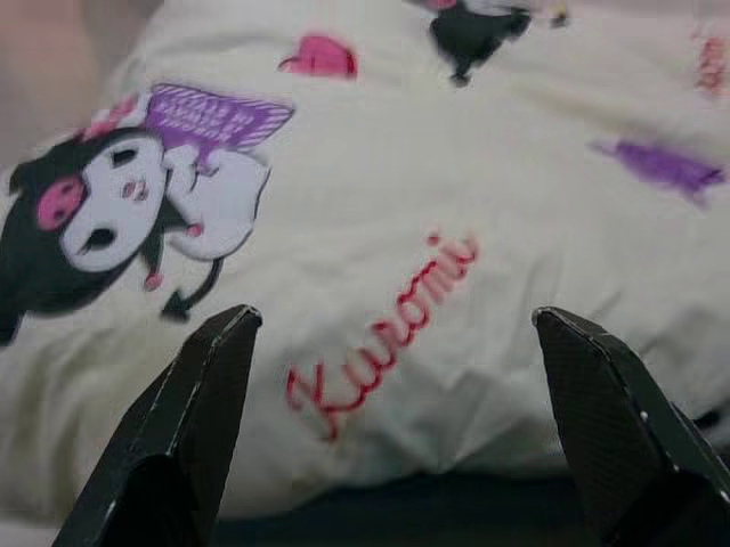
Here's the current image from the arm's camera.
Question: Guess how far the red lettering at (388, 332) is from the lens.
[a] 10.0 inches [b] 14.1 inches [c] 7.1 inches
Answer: a

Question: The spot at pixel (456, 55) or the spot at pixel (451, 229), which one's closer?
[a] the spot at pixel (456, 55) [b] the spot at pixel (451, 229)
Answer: b

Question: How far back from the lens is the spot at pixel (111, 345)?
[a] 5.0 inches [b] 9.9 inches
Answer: b

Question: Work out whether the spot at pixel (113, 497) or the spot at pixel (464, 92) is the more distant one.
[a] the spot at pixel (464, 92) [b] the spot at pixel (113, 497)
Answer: a

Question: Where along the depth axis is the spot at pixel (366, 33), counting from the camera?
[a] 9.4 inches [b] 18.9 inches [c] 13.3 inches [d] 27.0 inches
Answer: b

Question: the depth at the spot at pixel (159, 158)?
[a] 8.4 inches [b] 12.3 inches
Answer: b

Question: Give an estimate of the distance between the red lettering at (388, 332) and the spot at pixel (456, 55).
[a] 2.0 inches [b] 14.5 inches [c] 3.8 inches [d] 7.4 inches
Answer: b

